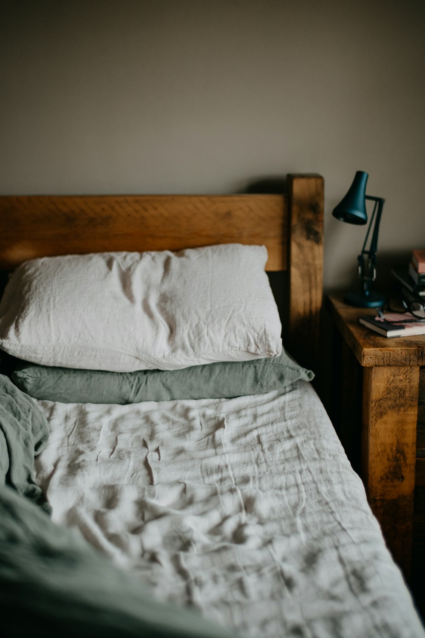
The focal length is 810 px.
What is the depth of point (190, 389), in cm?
204.1
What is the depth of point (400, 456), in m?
2.046
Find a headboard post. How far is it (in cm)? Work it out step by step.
Pixel: (304, 269)
Edges: (304, 364), (306, 175)
Size in pixels = √((306 - 304)² + (364 - 175)²) = 189 px
Real size ≈ 54.3 cm
Distance from the camera = focal length × real size / size in pixels = 810 × 54.3 / 189 = 232.7 cm
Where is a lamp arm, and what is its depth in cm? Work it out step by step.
Pixel: (371, 252)
Edges: (364, 293), (378, 197)
Size in pixels = √((378 - 364)² + (293 - 197)²) = 97 px
Real size ≈ 27.0 cm
Distance from the camera = focal length × real size / size in pixels = 810 × 27.0 / 97 = 225.5 cm
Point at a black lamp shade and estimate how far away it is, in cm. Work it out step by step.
Pixel: (353, 201)
Edges: (348, 222), (362, 171)
Size in pixels = √((362 - 348)² + (222 - 171)²) = 53 px
Real size ≈ 14.0 cm
Distance from the camera = focal length × real size / size in pixels = 810 × 14.0 / 53 = 214.0 cm
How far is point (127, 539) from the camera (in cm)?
156.4
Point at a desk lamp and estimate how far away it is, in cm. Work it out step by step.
Pixel: (369, 256)
Edges: (357, 170), (367, 307)
Size in pixels = √((367 - 357)² + (307 - 170)²) = 137 px
Real size ≈ 37.8 cm
Distance from the camera = focal length × real size / size in pixels = 810 × 37.8 / 137 = 223.5 cm
